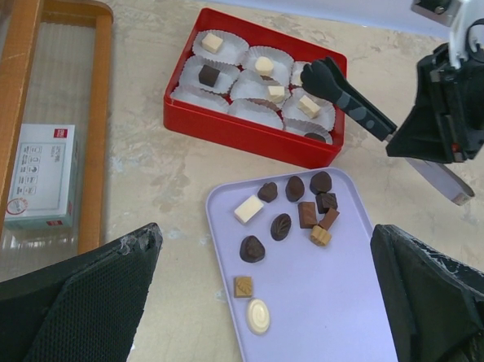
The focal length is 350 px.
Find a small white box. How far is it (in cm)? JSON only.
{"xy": [41, 207], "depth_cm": 33.7}
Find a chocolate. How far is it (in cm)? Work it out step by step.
Location: (252, 250)
Endpoints: (242, 241), (261, 260)
Size in the image = √((261 − 242)² + (260 − 241)²) = 27 px
Actual size ≈ 3.2 cm
Distance from the camera = focal length × actual size ÷ size in the image = 350 × 3.2 ÷ 27 = 41.5 cm
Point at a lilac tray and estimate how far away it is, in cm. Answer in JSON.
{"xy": [316, 287], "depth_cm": 43.5}
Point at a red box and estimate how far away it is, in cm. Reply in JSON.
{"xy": [209, 124], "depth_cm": 46.6}
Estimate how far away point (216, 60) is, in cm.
55.3
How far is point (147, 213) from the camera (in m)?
0.419
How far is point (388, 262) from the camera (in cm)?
13.3
